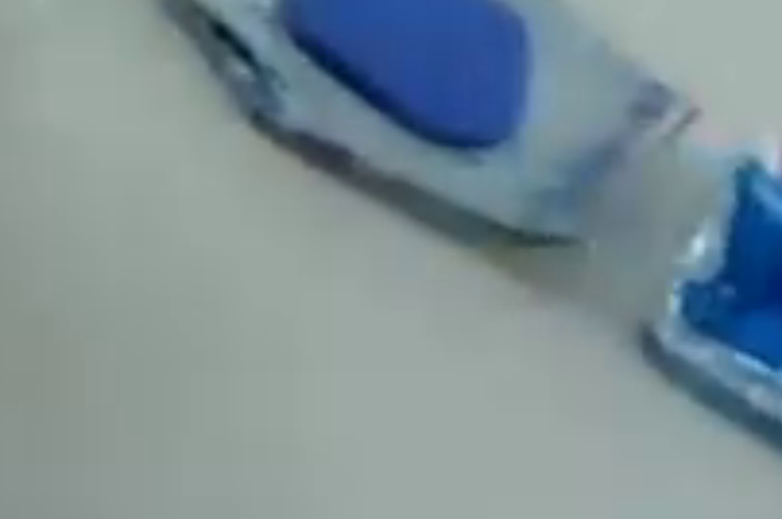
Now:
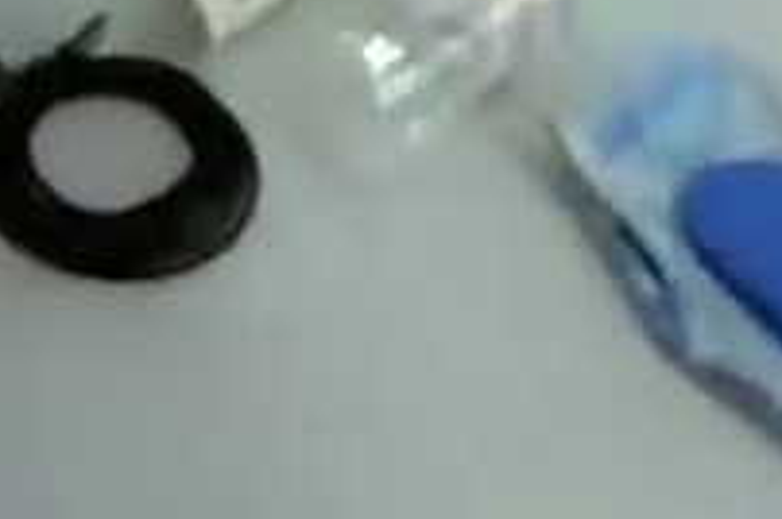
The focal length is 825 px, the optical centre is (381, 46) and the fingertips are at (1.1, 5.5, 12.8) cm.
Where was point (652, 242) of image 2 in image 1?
[247, 34]
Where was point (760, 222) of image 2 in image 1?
[363, 10]
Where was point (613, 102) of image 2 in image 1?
out of view
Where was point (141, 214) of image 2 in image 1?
out of view
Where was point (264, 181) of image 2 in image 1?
out of view
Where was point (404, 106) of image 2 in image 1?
out of view
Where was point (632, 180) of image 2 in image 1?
out of view
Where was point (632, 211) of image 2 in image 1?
[229, 11]
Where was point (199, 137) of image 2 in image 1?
out of view
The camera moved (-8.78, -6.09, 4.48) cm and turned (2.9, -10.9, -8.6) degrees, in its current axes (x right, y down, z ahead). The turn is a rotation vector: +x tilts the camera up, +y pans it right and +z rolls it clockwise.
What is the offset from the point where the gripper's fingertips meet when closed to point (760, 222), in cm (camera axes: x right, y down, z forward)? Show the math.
In image 1: (363, 10)
Lens distortion: too large to triangulate
Depth ≈ 28.2 cm
Right of the camera ≈ 14.3 cm
Down from the camera ≈ 6.6 cm
Offset = (right, down, depth) - fingertips = (14.3, 6.6, 28.2) - (1.1, 5.5, 12.8) = (13.2, 1.1, 15.4) cm
Between the fingers? no
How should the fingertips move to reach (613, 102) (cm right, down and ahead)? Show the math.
In image 1: out of view, so can't triangulate
Depth ≈ 31.2 cm
Right of the camera ≈ 9.0 cm
Down from the camera ≈ 2.2 cm
Offset = (right, down, depth) - fingertips = (9.0, 2.2, 31.2) - (1.1, 5.5, 12.8) = (7.9, -3.3, 18.4) cm
Between the fingers? no
